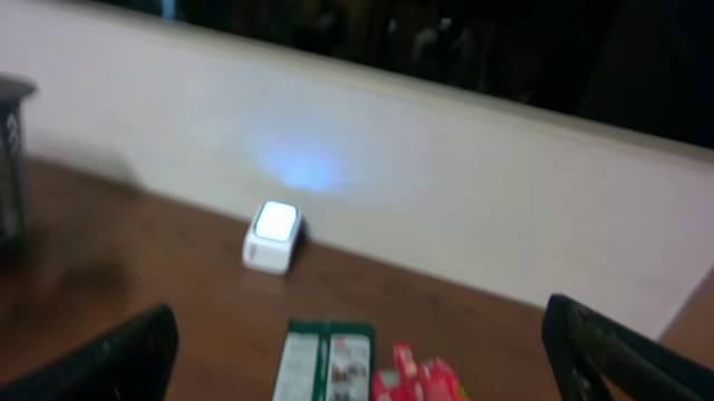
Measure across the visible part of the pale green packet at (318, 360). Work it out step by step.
Actual size ~ 13.5 cm
Edge pixels: (281, 360), (373, 362)
Apparent size = sqrt((373 - 281)**2 + (362 - 360)**2) = 92 px
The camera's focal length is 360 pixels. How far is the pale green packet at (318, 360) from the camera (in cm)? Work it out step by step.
Depth = focal length * actual size / apparent size = 360 * 13.5 / 92 = 52.8 cm
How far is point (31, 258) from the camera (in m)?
0.62
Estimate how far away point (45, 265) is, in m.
0.61
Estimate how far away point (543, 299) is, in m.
0.76
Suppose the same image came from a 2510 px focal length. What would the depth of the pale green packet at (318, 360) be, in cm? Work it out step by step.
Depth = focal length * actual size / apparent size = 2510 * 13.5 / 92 = 368.3 cm
